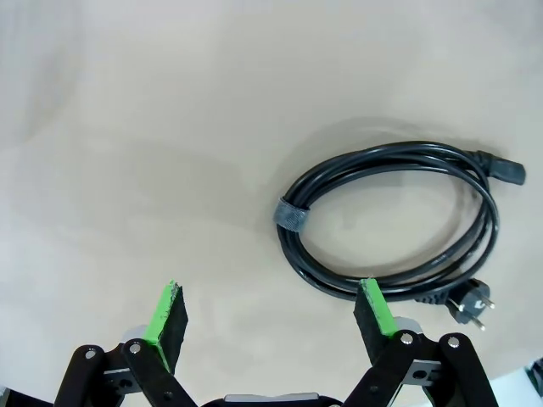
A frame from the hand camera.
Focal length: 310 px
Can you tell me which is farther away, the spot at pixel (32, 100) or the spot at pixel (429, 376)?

spot at pixel (32, 100)

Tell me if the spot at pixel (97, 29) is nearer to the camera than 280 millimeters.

yes

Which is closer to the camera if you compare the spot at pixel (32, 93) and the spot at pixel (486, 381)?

spot at pixel (486, 381)

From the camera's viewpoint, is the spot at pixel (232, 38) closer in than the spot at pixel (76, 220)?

yes

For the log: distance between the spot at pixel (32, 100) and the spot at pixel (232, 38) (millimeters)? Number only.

141

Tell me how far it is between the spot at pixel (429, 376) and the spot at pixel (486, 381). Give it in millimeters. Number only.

24

